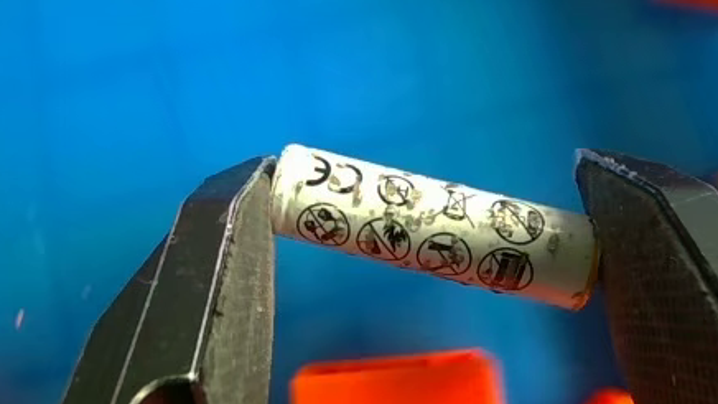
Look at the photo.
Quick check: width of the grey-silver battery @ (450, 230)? About 0.014 m.
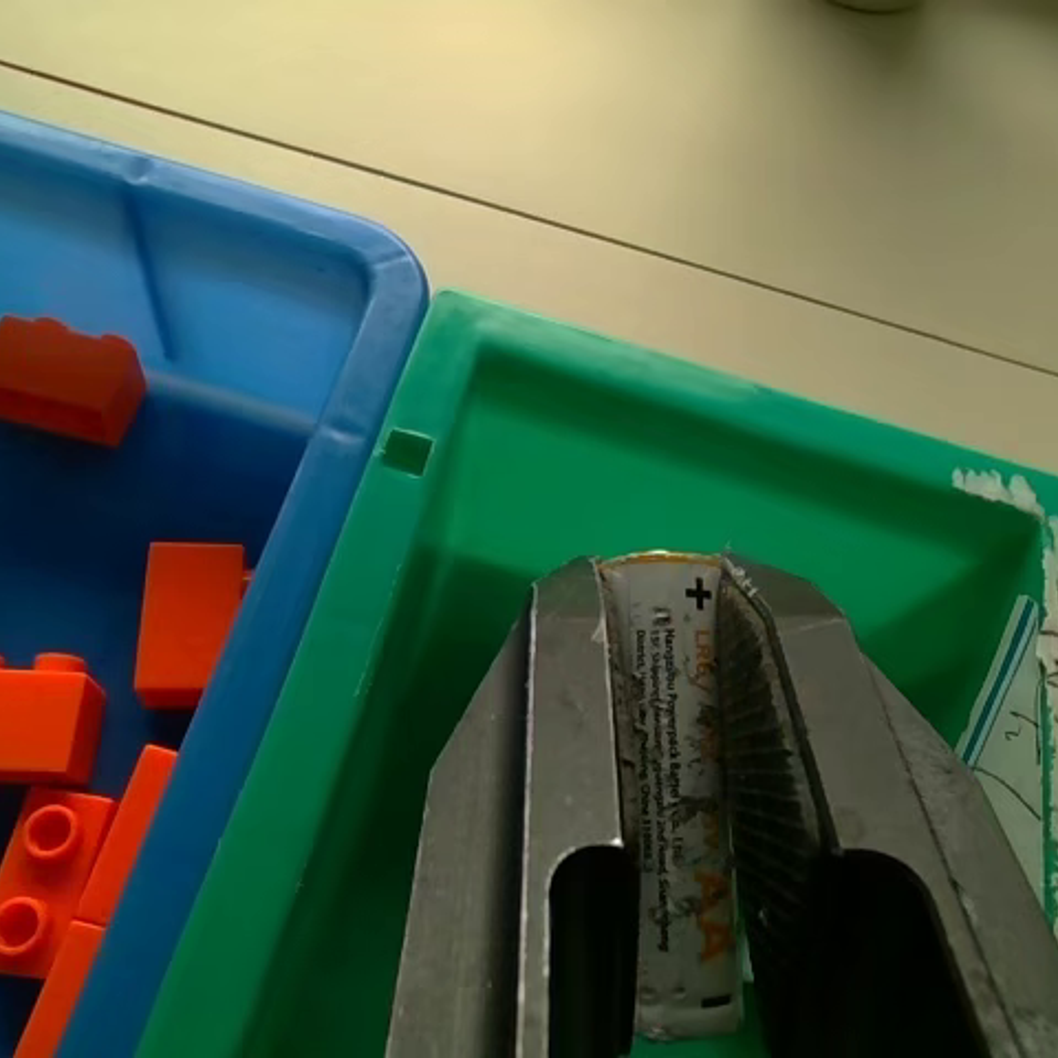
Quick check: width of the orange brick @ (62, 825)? About 0.014 m.
